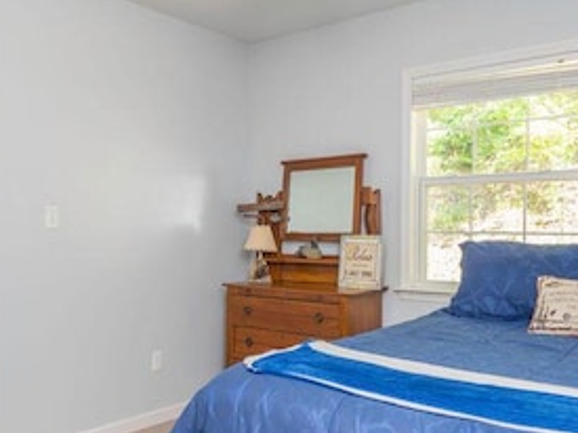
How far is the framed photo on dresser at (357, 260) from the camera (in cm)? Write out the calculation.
Opposite edges: (360, 235), (360, 291)
True size ≈ 32.8 cm
Size in the image = 291 − 235 = 56 px
Focal length ≈ 630 px
Distance from the camera = focal length × true size ÷ size in the image = 630 × 32.8 ÷ 56 = 369.0 cm
